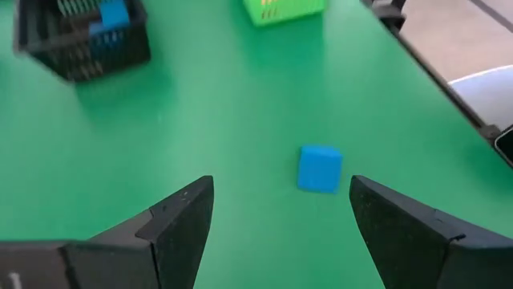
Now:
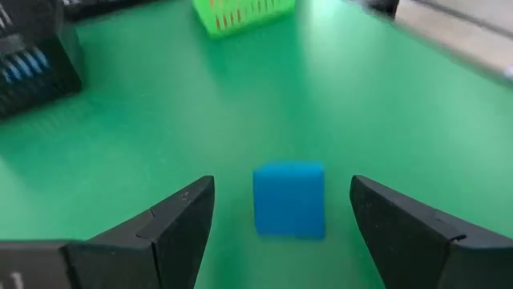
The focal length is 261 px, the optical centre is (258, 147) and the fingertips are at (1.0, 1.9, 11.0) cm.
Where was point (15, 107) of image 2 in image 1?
[95, 72]
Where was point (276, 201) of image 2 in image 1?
[308, 170]
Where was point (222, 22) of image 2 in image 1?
[266, 14]
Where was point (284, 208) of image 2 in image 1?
[312, 175]
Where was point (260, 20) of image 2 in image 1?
[297, 16]
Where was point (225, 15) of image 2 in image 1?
[270, 10]
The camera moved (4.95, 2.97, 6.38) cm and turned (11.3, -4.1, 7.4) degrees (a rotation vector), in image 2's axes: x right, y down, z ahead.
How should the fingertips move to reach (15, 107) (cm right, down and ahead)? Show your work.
Same point in image 1: (95, 72)
Lens distortion: small
With the camera's turn undone = (95, 72) rotated by (-11.3, 4.1, -7.4) degrees = (119, 146)
Shift in x = 119 − 15 = 104 px
Pixels from centre = 119 − 258 = -139 px
Depth = (focal length × move right − pixels from centre × move ahead) / shift = (261 × 4.95 − (-139) × 6.38) / 104 = (1291.95 − (-886.82)) / 104 = 2178.77 / 104 = 20.9 cm
Right of the camera ≈ -19.8 cm
Down from the camera ≈ -3.2 cm
Offset = (right, down, depth) − fingertips = (-19.8, -3.2, 20.9) − (1.0, 1.9, 11.0) = (-20.8, -5.1, 9.9) cm
Between the fingers? no
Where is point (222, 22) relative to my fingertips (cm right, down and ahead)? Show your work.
Same point in image 1: (266, 14)
Lens distortion: small
With the camera's turn undone = (266, 14) rotated by (-11.3, 4.1, -7.4) degrees = (271, 72)
Shift in y = 72 − 22 = 50 px
Pixels from centre = 72 − 147 = -75 px
Depth = (focal length × move down − pixels from centre × move ahead) / shift = (261 × 2.97 − (-75) × 6.38) / 50 = (775.17 − (-478.5)) / 50 = 1253.67 / 50 = 25.1 cm
Right of the camera = (x − centre x) × depth / focal length = (222 − 258) × 25.1 / 261 = -3.5 cm
Down from the camera = (y − centre y) × depth / focal length = (22 − 147) × 25.1 / 261 = -12.0 cm
Offset = (right, down, depth) − fingertips = (-3.5, -12.0, 25.1) − (1.0, 1.9, 11.0) = (-4.5, -13.9, 14.1) cm
Between the fingers? no
